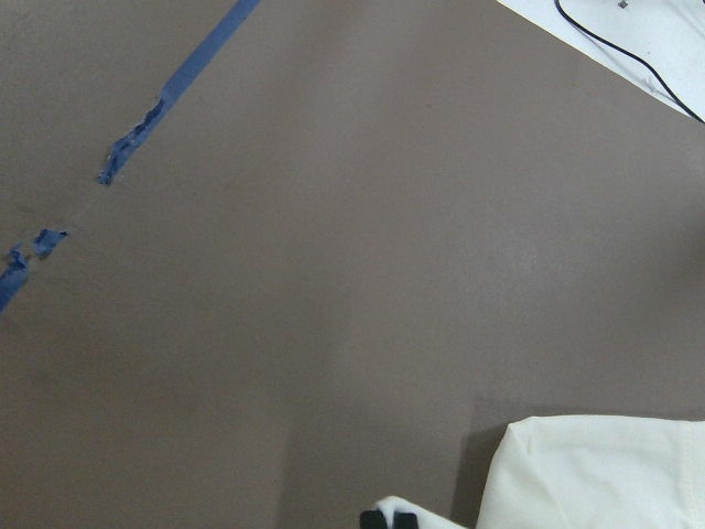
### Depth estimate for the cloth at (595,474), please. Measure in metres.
0.247

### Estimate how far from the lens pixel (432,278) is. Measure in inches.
10.3

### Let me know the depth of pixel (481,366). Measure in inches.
9.9

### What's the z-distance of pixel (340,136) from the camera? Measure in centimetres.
27.7

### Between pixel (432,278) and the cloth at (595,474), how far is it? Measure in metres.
0.123

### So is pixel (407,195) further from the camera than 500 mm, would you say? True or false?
False.

